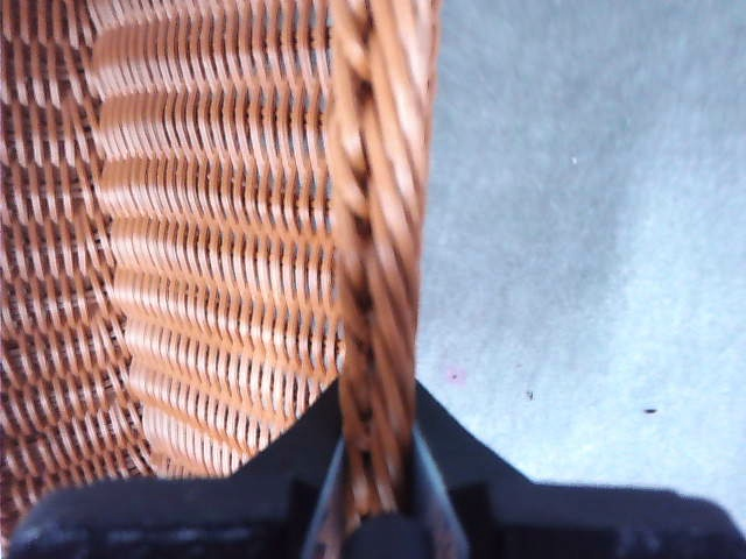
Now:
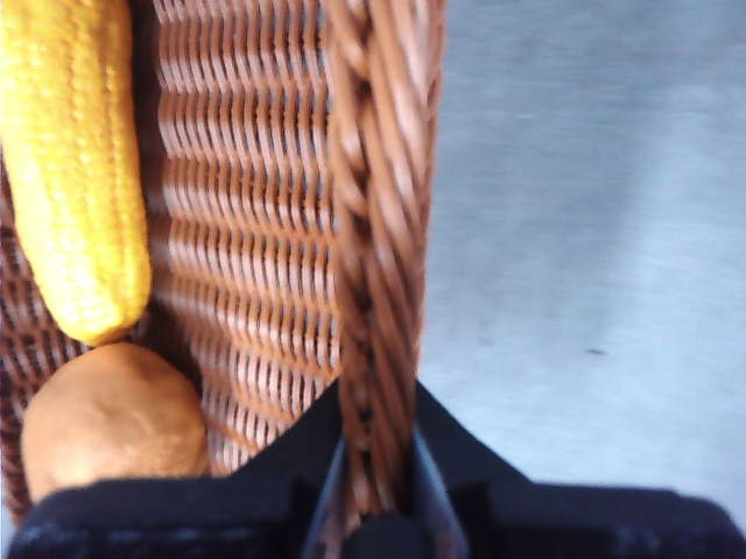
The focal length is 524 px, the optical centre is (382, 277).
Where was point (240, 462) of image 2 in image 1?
hidden
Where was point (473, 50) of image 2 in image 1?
[523, 89]
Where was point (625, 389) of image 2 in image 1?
[675, 448]
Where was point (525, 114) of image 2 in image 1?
[576, 158]
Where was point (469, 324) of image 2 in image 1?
[509, 374]
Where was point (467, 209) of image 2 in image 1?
[511, 253]
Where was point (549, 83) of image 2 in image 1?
[603, 126]
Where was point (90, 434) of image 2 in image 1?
hidden
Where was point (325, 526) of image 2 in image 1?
on the gripper
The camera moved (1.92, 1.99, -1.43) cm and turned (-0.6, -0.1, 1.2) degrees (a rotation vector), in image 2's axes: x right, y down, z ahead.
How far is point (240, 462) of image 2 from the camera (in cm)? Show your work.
Match in image 1: hidden, so can't triangulate
Estimated depth ≈ 19.5 cm
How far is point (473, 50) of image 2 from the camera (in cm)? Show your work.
Match in image 1: (523, 89)
Lens distortion: small
Without the rotation = (523, 89) rotated by (0.6, 0.1, -1.2) degrees = (520, 80)
Disparity in x = 520 − 473 = 47 px
Pixels from centre = 520 − 382 = 138 px
Depth = (focal length × move right − pixels from centre × move ahead) ÷ disparity = (524 × 1.92 − 138 × (-1.43)) ÷ 47 = (1006.08 − (-197.34)) ÷ 47 = 1203.42 ÷ 47 = 25.6 cm
